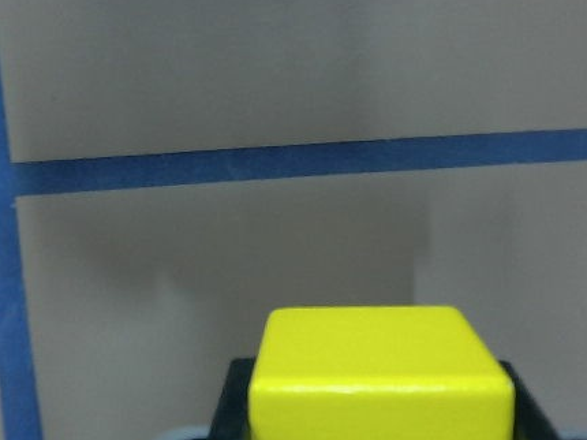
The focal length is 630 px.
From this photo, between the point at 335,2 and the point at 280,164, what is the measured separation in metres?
0.052

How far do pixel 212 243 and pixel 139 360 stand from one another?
43 millimetres

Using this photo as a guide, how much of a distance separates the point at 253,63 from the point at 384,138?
1.83 inches

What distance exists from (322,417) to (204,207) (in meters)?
0.092

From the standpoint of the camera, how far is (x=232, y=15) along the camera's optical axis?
18.7 cm

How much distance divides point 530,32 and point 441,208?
62 millimetres

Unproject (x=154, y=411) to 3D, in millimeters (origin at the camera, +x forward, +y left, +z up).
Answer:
(204, 44, -60)

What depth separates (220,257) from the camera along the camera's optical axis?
0.648ft

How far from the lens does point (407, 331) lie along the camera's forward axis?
0.459 ft

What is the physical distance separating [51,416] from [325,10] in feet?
0.496

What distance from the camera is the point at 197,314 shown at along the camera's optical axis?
0.200 m

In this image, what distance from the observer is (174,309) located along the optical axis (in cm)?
19.9

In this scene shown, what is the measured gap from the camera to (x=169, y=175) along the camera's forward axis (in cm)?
19.3

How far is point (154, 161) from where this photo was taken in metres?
0.192

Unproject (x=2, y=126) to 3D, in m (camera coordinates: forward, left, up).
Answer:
(0.188, 0.086, 0.028)

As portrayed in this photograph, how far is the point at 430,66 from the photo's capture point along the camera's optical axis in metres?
0.193

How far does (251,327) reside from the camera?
20.1 centimetres

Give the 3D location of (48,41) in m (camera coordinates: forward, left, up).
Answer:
(0.185, 0.072, 0.052)
